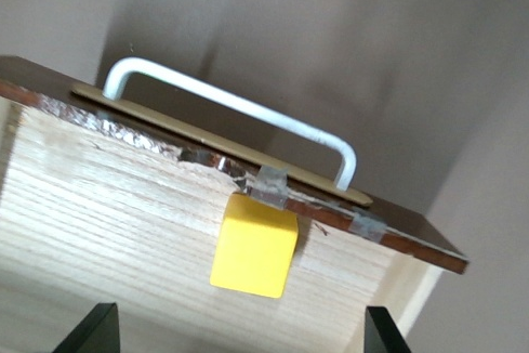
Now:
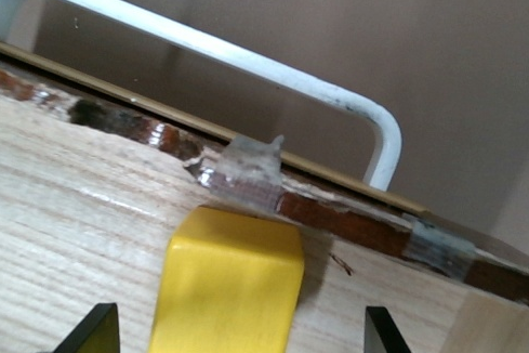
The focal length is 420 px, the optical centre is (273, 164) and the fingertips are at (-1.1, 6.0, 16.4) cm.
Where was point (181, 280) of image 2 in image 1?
[229, 241]
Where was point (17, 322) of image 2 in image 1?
[119, 261]
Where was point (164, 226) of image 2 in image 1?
[211, 205]
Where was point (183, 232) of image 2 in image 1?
[229, 213]
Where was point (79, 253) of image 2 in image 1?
[157, 221]
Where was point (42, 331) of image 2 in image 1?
[134, 267]
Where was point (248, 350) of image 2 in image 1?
[265, 278]
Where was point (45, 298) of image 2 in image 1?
[137, 248]
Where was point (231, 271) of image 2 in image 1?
[258, 237]
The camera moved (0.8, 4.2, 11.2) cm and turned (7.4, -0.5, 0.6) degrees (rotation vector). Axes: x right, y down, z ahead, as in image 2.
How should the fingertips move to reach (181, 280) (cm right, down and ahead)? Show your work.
Match in image 1: (229, 241)
Lens distortion: small
With the camera's turn undone = (229, 241) rotated by (-7.4, 0.5, -0.6) degrees = (232, 299)
Shift in x = 232 - 181 = 51 px
Pixels from centre = 232 - 273 = -41 px
Depth = (focal length * move right - pixels from centre * move ahead) / shift = (420 * 0.8 - (-41) * 11.2) / 51 = (336 - (-459.2)) / 51 = 795.2 / 51 = 15.6 cm
Right of the camera = (x - centre x) * depth / focal length = (181 - 273) * 15.6 / 420 = -3.4 cm
Down from the camera = (y - centre y) * depth / focal length = (280 - 164) * 15.6 / 420 = 4.3 cm
Offset = (right, down, depth) - fingertips = (-3.4, 4.3, 15.6) - (-1.1, 6.0, 16.4) = (-2.3, -1.7, -0.8) cm
Would the fingertips close on that exact spot? maybe
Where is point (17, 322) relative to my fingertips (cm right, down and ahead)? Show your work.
Match in image 1: (119, 261)
Lens distortion: small
With the camera's turn undone = (119, 261) rotated by (-7.4, 0.5, -0.6) degrees = (118, 321)
Shift in x = 118 - 17 = 101 px
Pixels from centre = 118 - 273 = -155 px
Depth = (focal length * move right - pixels from centre * move ahead) / shift = (420 * 0.8 - (-155) * 11.2) / 101 = (336 - (-1736)) / 101 = 2072 / 101 = 20.5 cm
Right of the camera ~ -12.6 cm
Down from the camera ~ 7.8 cm
Offset = (right, down, depth) - fingertips = (-12.6, 7.8, 20.5) - (-1.1, 6.0, 16.4) = (-11.5, 1.8, 4.1) cm
Would the fingertips close on that exact spot? no
